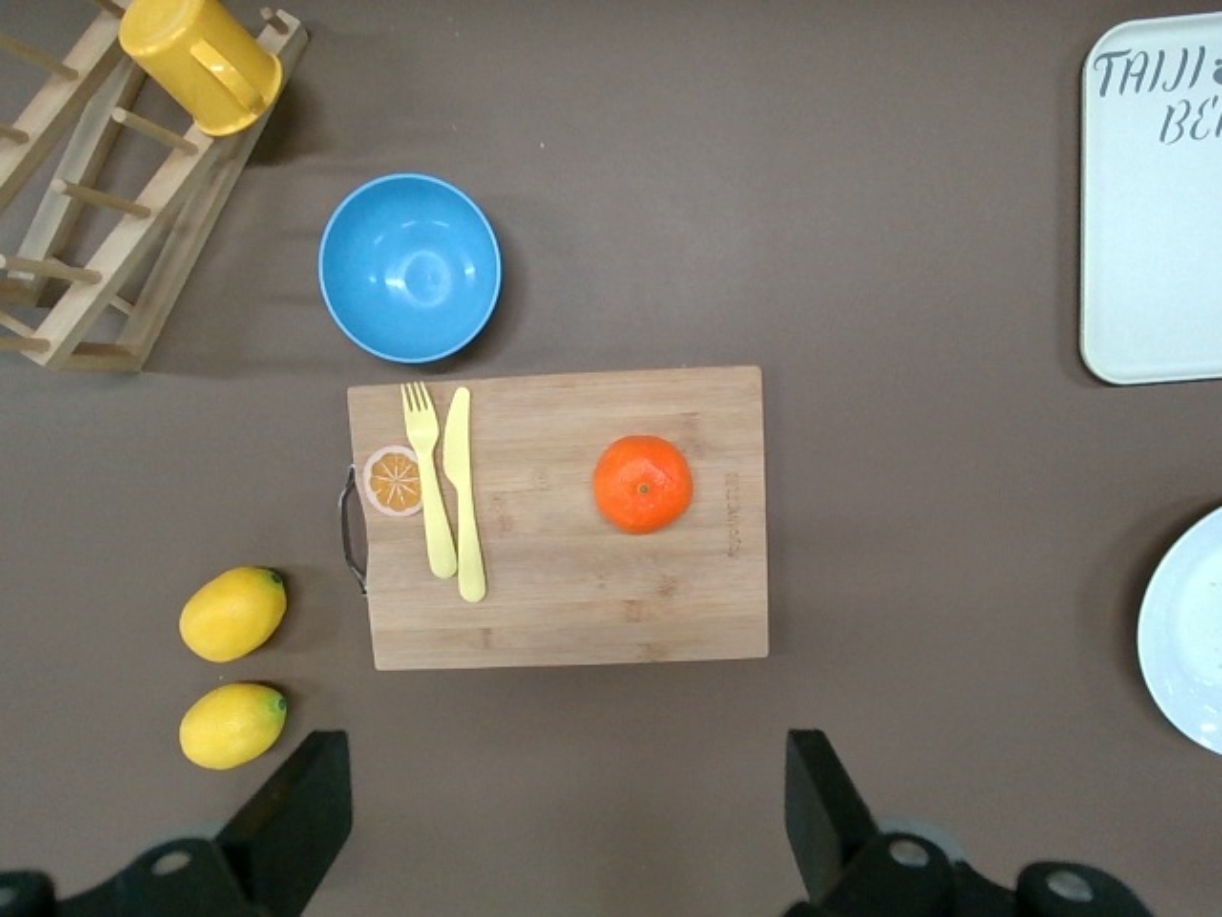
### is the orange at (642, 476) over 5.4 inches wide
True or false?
false

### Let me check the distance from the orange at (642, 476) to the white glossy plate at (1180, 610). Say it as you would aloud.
eighteen inches

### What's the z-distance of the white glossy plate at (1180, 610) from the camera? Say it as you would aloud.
twenty-three inches

